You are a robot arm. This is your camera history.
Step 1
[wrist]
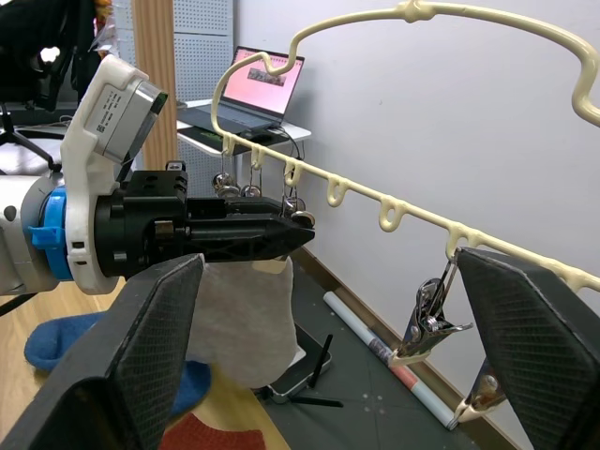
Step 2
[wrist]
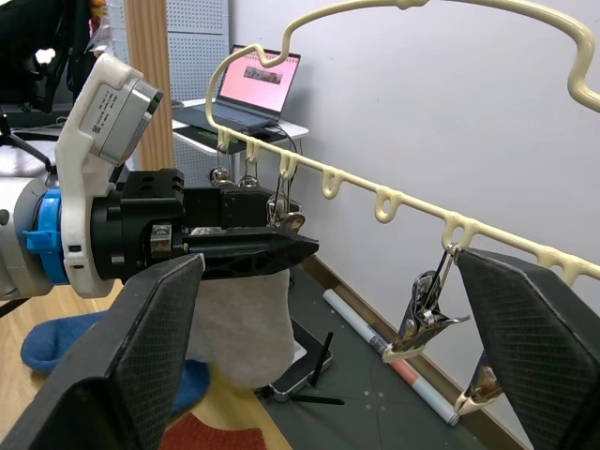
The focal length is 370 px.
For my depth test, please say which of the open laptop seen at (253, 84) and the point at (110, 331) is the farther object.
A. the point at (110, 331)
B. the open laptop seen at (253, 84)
B
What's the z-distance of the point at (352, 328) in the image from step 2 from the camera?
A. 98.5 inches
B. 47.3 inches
B
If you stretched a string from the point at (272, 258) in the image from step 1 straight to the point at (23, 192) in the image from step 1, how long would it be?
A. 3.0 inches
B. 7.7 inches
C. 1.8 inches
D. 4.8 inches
D
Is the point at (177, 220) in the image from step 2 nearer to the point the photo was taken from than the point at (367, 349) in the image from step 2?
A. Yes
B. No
A
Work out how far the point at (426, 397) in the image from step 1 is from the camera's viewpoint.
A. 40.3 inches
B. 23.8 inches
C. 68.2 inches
A
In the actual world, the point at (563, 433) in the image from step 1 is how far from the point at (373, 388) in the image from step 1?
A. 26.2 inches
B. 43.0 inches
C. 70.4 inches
B
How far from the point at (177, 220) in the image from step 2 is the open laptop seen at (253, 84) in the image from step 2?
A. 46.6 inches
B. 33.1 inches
A
